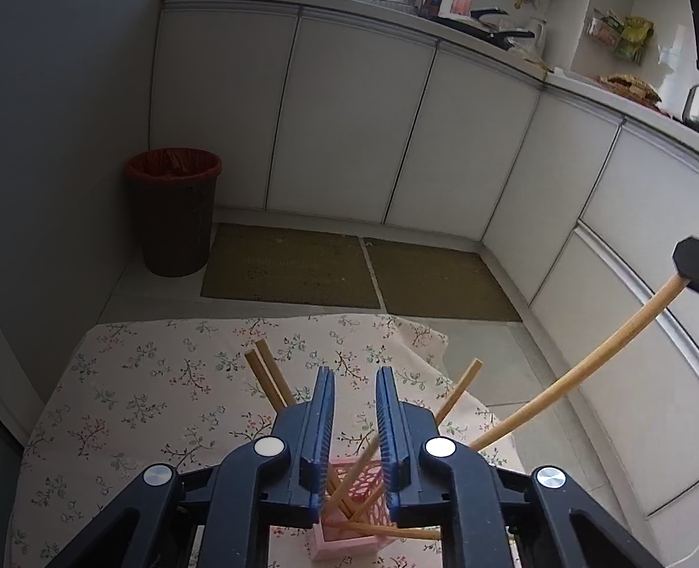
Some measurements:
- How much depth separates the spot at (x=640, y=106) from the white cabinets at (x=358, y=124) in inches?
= 16.7
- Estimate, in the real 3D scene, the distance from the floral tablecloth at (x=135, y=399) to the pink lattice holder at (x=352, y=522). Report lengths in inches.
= 11.2
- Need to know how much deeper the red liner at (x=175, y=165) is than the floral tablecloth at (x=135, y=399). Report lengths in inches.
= 21.8
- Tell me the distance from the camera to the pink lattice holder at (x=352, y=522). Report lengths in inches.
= 9.5
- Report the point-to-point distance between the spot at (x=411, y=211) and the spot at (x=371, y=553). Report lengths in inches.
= 43.0
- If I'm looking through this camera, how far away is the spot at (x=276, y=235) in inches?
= 46.7
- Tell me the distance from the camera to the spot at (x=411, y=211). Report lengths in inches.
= 48.2
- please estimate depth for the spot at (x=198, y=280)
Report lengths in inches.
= 36.9
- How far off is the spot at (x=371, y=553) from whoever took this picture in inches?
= 11.2
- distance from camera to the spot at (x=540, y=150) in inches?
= 39.2
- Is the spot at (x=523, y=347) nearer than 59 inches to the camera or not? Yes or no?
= Yes
